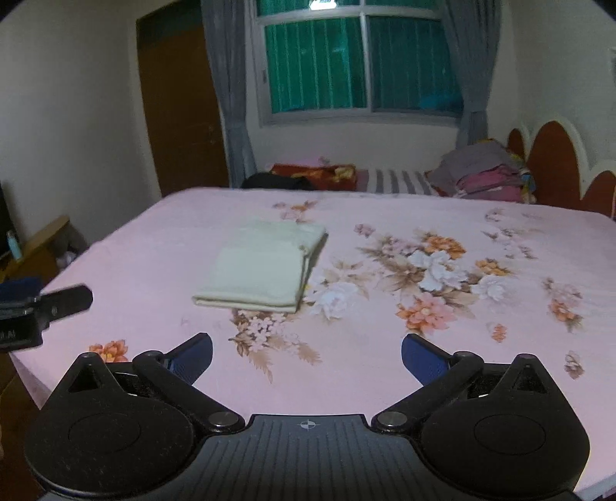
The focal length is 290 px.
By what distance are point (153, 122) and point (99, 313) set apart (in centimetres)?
246.4

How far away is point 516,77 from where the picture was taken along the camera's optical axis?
137.3 cm

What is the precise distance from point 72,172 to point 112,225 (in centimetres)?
64.6

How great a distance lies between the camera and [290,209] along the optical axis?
0.75 metres

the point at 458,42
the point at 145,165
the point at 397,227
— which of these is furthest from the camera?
the point at 145,165

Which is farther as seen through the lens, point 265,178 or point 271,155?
point 271,155

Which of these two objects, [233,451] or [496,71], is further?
[496,71]

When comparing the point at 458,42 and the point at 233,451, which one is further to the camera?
the point at 458,42

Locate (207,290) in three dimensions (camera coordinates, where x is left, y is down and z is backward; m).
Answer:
(0.168, 0.039, -0.460)

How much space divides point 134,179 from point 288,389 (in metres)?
2.74

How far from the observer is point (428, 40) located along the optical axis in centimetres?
149.1

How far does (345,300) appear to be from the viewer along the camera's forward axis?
1.426 feet

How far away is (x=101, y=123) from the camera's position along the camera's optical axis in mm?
1759

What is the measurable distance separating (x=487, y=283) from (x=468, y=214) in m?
0.32

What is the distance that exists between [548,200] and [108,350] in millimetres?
1940

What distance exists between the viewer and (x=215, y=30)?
1523mm

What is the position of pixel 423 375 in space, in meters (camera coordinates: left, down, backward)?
(-0.047, 0.044, -0.103)

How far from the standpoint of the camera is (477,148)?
155.6 centimetres

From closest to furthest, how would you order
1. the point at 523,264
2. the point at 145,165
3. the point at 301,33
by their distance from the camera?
the point at 523,264, the point at 301,33, the point at 145,165

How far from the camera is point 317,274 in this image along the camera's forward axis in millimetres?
497

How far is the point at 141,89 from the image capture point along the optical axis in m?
1.97

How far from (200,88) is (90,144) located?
41.37 inches

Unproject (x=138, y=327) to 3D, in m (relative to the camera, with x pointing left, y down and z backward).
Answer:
(0.275, 0.098, -0.400)
